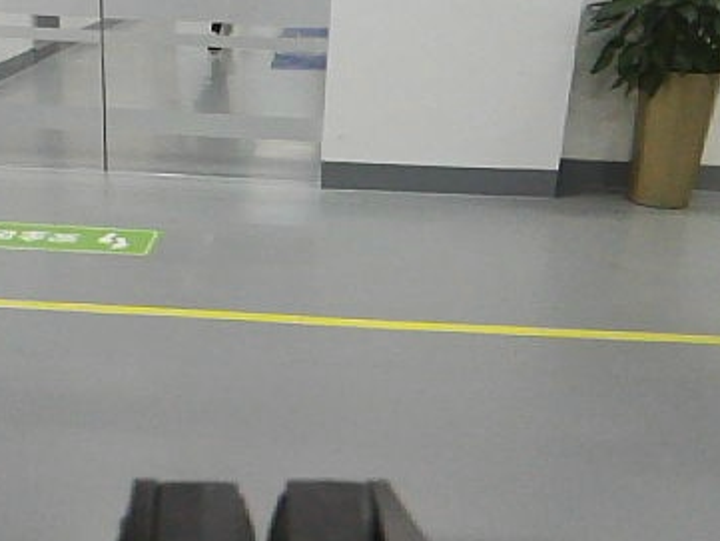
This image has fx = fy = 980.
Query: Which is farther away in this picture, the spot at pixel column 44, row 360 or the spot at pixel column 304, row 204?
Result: the spot at pixel column 304, row 204
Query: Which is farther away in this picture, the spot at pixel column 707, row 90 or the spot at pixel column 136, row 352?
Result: the spot at pixel column 707, row 90
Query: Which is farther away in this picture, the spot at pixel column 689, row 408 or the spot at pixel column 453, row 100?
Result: the spot at pixel column 453, row 100
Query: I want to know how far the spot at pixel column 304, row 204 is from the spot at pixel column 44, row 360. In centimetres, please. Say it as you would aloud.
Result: one hundred fifty-seven centimetres
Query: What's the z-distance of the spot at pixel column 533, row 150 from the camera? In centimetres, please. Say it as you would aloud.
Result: three hundred ninety-five centimetres
